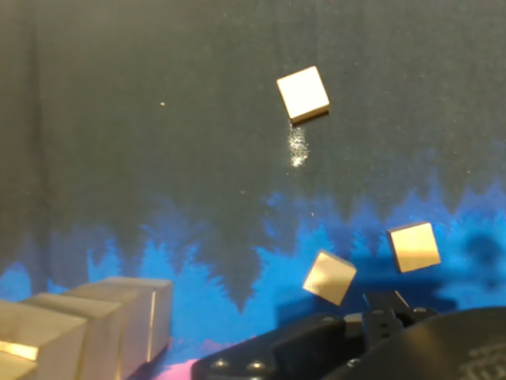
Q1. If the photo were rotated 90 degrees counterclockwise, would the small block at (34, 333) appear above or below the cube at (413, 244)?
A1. Below.

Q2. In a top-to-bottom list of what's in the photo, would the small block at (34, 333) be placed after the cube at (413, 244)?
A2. Yes.

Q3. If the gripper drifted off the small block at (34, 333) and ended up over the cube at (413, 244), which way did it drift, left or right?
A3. Right.

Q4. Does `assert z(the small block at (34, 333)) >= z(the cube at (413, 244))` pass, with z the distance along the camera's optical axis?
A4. No.

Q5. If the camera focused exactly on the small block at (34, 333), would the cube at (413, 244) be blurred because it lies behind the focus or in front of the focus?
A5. Behind the focus.

